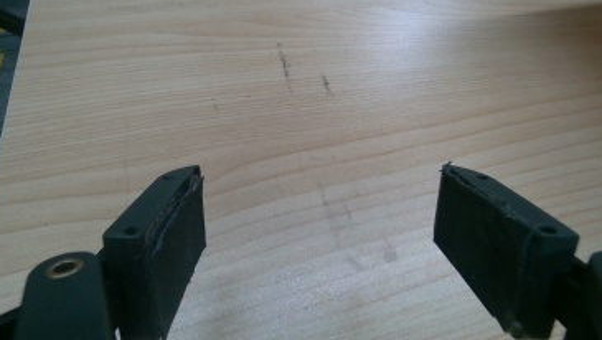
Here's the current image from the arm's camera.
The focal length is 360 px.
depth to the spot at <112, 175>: 17 cm
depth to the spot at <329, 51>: 23 cm
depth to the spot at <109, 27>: 23 cm
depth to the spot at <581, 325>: 7 cm
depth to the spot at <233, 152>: 19 cm
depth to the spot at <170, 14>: 24 cm
